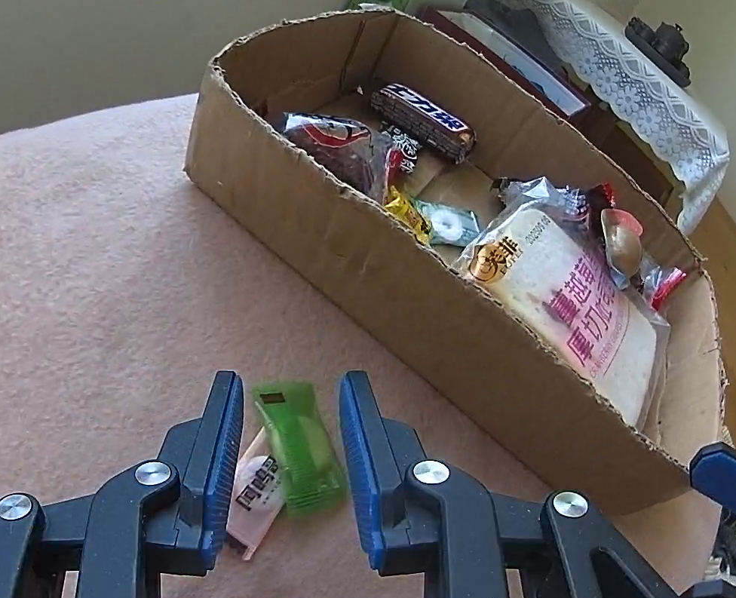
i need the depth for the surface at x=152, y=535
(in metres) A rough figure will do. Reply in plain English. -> The distance between the lens and the surface at x=152, y=535 is 0.06 m.
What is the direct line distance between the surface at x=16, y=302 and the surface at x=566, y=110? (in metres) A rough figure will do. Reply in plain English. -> As the crow flies, the surface at x=16, y=302 to the surface at x=566, y=110 is 0.91 m.
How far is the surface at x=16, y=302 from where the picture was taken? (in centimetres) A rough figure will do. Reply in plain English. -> From the viewpoint of this photo, the surface at x=16, y=302 is 13 cm away.
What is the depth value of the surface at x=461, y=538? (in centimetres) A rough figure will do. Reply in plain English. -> The surface at x=461, y=538 lies at roughly 7 cm from the camera.
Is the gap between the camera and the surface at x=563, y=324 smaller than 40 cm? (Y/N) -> Y
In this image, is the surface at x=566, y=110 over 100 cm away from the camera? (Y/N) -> N
